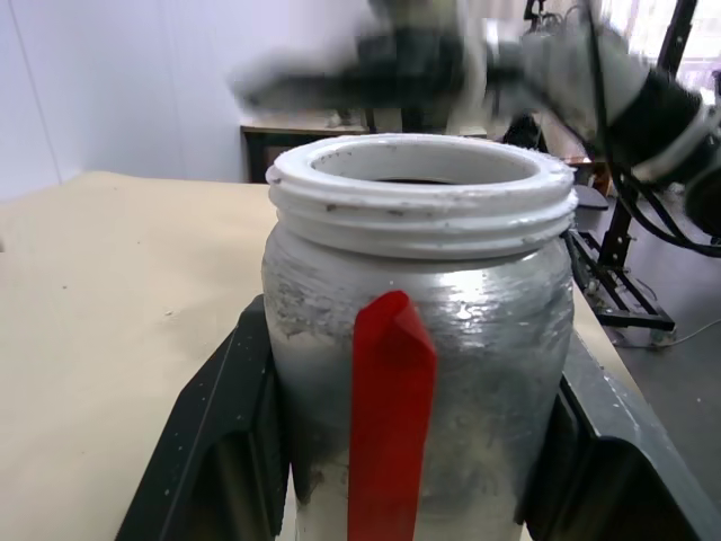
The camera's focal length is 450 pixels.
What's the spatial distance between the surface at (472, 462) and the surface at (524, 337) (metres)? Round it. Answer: 0.02 m
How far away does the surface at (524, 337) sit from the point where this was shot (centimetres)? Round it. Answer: 6 cm
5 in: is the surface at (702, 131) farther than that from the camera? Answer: yes
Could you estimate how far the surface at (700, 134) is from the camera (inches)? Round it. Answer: 11 in
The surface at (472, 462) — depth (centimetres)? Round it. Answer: 6 cm
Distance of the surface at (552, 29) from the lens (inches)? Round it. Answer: 11 in
